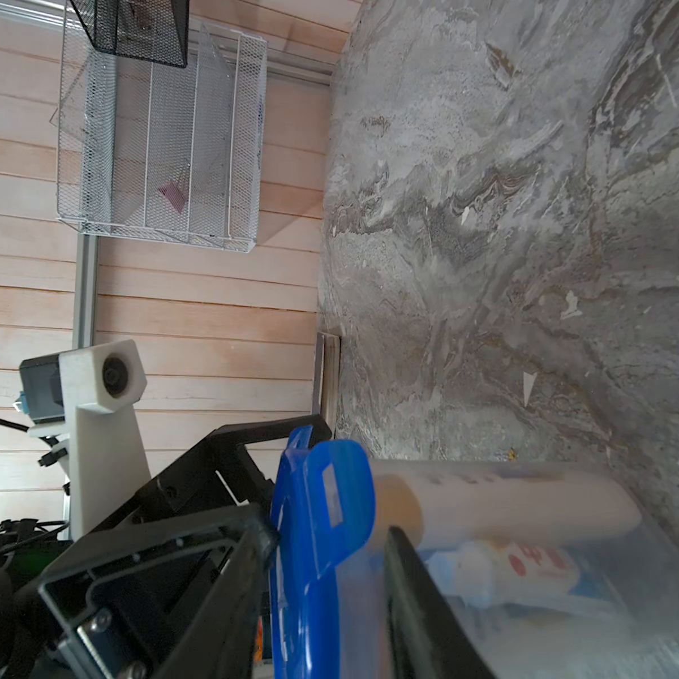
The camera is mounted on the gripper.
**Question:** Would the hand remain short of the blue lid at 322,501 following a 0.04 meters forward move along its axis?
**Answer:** No

